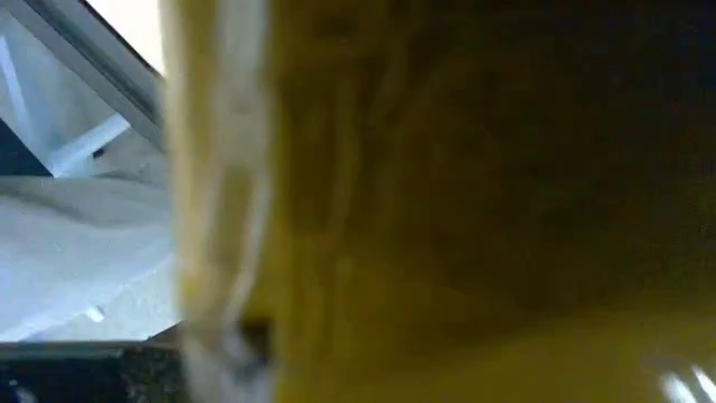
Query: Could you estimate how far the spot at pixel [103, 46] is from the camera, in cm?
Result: Approx. 11.8 cm.
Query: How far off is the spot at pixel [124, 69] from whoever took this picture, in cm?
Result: Approx. 12.1 cm.
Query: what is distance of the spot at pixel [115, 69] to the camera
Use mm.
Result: Approx. 121 mm.
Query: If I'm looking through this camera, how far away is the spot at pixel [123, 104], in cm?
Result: Approx. 12.5 cm.
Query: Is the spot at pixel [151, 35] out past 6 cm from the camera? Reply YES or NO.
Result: YES.
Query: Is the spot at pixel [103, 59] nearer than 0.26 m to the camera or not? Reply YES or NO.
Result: YES.
